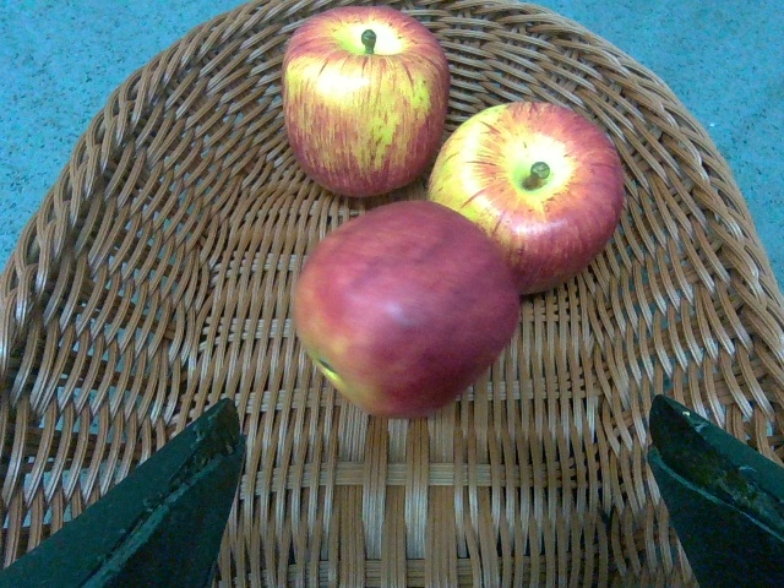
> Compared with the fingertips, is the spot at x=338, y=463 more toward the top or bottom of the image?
bottom
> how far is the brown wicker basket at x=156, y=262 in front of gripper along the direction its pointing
96 mm
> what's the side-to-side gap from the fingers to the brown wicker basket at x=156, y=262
102 mm to the left
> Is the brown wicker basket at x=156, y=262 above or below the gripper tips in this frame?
above
